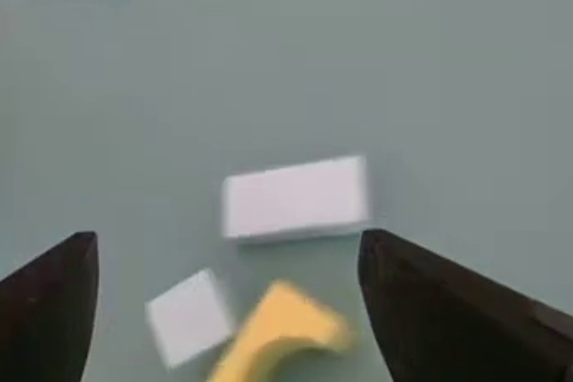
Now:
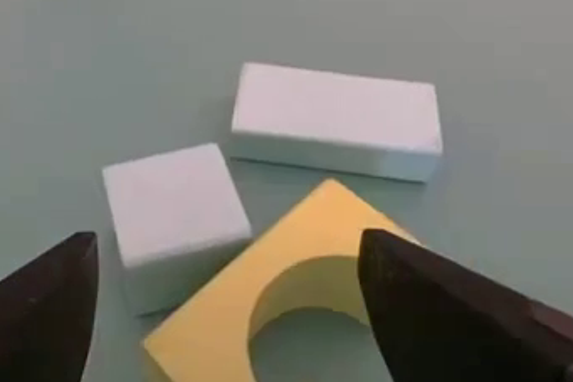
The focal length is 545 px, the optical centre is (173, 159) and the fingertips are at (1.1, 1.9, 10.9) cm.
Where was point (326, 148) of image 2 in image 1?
[292, 232]
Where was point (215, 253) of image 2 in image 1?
[216, 349]
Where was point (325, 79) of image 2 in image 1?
[283, 176]
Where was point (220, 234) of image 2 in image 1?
[216, 340]
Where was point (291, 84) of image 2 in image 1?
[261, 188]
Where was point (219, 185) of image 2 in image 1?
[213, 302]
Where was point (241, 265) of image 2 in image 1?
[231, 352]
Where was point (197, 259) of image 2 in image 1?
[207, 356]
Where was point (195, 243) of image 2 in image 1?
[205, 348]
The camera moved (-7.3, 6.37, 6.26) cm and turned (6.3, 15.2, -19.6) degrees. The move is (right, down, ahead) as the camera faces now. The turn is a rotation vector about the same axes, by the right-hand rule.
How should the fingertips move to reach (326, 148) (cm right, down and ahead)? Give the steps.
Match in image 1: (292, 232)
Lens distortion: small
With the camera's turn undone = (292, 232) rotated by (-6.3, -15.2, 19.6) degrees = (107, 303)
Shift in x = 107 − 326 = -219 px
Pixels from centre = 107 − 173 = -66 px
Depth = (focal length × move right − pixels from centre × move ahead) ÷ shift = (545 × (-7.3) − (-66) × 6.26) ÷ (-219) = (-3978.5 − (-413.16)) ÷ (-219) = -3565.34 ÷ (-219) = 16.3 cm
Right of the camera = (x − centre x) × depth ÷ focal length = (326 − 173) × 16.3 ÷ 545 = 4.6 cm
Down from the camera = (y − centre y) × depth ÷ focal length = (148 − 159) × 16.3 ÷ 545 = -0.3 cm
Offset = (right, down, depth) − fingertips = (4.6, -0.3, 16.3) − (1.1, 1.9, 10.9) = (3.5, -2.2, 5.4) cm
If I closed now, would that point be between the fingertips? no
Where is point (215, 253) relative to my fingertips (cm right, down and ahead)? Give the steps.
Match in image 1: (216, 349)
Lens distortion: small
With the camera's turn undone = (216, 349) rotated by (-6.3, -15.2, 19.6) degrees = (-12, 404)
Shift in x = -12 − 215 = -227 px
Pixels from centre = -12 − 173 = -185 px
Depth = (focal length × move right − pixels from centre × move ahead) ÷ shift = (545 × (-7.3) − (-185) × 6.26) ÷ (-227) = (-3978.5 − (-1158.1)) ÷ (-227) = -2820.4 ÷ (-227) = 12.4 cm
Right of the camera = (x − centre x) × depth ÷ focal length = (215 − 173) × 12.4 ÷ 545 = 1.0 cm
Down from the camera = (y − centre y) × depth ÷ focal length = (253 − 159) × 12.4 ÷ 545 = 2.1 cm
Offset = (right, down, depth) − fingertips = (1.0, 2.1, 12.4) − (1.1, 1.9, 10.9) = (-0.1, 0.2, 1.5) cm
If I closed now, would that point be between the fingertips? maybe
